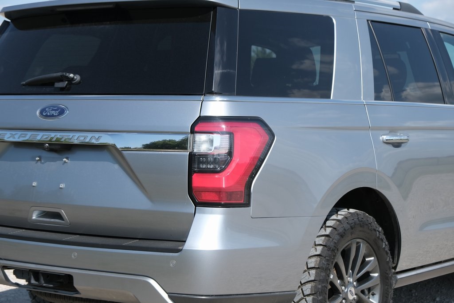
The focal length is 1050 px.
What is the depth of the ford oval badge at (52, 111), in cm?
484.0
